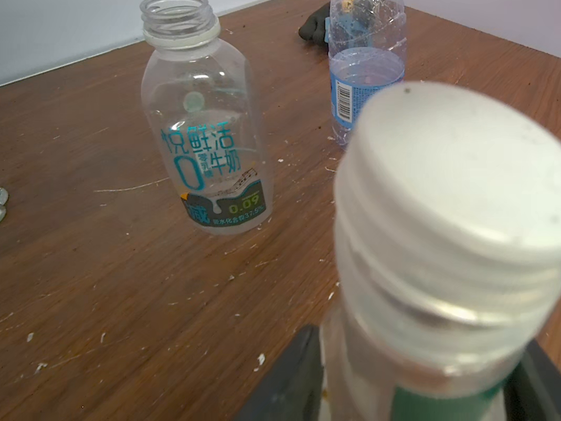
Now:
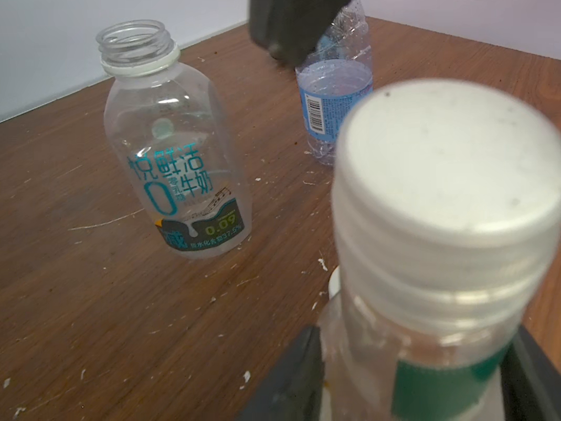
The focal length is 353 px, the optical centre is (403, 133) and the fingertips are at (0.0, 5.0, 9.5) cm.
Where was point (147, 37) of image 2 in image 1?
[190, 10]
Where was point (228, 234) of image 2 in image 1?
[250, 214]
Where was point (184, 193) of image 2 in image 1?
[212, 170]
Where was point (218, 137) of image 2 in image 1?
[250, 118]
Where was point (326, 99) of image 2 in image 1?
[357, 87]
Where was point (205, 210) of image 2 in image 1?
[231, 189]
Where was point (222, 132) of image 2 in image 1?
[254, 112]
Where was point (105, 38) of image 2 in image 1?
[148, 6]
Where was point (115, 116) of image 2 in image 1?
[153, 87]
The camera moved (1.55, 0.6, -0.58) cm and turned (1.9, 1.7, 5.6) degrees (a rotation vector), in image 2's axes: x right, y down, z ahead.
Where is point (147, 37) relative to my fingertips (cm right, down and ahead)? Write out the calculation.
In image 1: (190, 10)
Lens distortion: small
Without the rotation = (190, 10) rotated by (-1.9, -1.7, -5.6) degrees = (167, 43)
Shift in x = 167 - 147 = 20 px
Pixels from centre = 167 - 403 = -236 px
Depth = (focal length * move right - pixels from centre * move ahead) / shift = (353 * 1.55 - (-236) * (-0.58)) / 20 = (547.15 - 136.88) / 20 = 410.27 / 20 = 20.5 cm
Right of the camera: about -14.9 cm
Down from the camera: about -5.3 cm
Offset = (right, down, depth) - fingertips = (-14.9, -5.3, 20.5) - (0.0, 5.0, 9.5) = (-14.9, -10.3, 11.0) cm
If I closed now, would that point be between the fingertips? no
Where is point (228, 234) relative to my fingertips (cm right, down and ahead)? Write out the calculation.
In image 1: (250, 214)
Lens distortion: small
Without the rotation = (250, 214) rotated by (-1.9, -1.7, -5.6) degrees = (245, 243)
Shift in x = 245 - 228 = 17 px
Pixels from centre = 245 - 403 = -158 px
Depth = (focal length * move right - pixels from centre * move ahead) / shift = (353 * 1.55 - (-158) * (-0.58)) / 17 = (547.15 - 91.64) / 17 = 455.51 / 17 = 26.8 cm
Right of the camera: about -13.3 cm
Down from the camera: about 7.2 cm
Offset = (right, down, depth) - fingertips = (-13.3, 7.2, 26.8) - (0.0, 5.0, 9.5) = (-13.3, 2.2, 17.3) cm
If I closed now, would that point be between the fingertips? no
